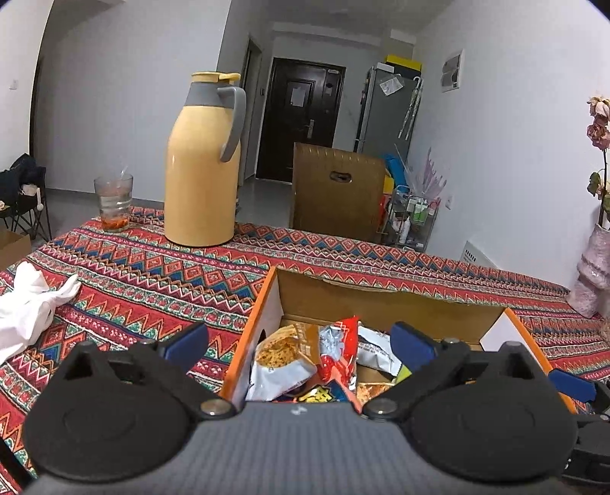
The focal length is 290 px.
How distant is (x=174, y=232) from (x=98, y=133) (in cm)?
301.5

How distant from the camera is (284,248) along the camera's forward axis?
1.786 ft

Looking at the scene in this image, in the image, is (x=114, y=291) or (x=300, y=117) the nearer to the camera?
(x=114, y=291)

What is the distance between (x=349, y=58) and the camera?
12.246 ft

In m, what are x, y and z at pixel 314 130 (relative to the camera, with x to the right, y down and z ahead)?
(0.231, -2.048, 4.387)

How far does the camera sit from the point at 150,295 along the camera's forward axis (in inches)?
13.42

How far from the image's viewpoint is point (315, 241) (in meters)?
0.58

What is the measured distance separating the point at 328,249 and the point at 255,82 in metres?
3.80

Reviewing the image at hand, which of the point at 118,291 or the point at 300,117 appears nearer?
the point at 118,291

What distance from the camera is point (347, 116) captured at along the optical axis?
4218 millimetres

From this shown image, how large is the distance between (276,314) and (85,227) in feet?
1.57

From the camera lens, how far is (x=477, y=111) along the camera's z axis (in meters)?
1.38

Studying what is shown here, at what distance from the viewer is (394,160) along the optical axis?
2460mm

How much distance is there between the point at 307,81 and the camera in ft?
13.21

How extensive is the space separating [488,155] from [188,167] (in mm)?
1561

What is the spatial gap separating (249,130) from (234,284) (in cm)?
399.8

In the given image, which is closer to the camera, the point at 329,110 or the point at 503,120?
the point at 503,120

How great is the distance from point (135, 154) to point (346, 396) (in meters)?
3.09

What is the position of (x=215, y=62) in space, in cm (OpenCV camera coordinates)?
(-77.4, -175.6, 209.0)

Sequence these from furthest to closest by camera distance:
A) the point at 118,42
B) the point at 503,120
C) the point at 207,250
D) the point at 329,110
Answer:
the point at 329,110 > the point at 118,42 > the point at 503,120 > the point at 207,250

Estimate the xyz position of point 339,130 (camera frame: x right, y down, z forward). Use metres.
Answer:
(0.636, -2.032, 4.341)

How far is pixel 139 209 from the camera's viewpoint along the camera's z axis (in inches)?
24.16

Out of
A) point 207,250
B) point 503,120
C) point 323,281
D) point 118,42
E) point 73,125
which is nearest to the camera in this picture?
point 323,281
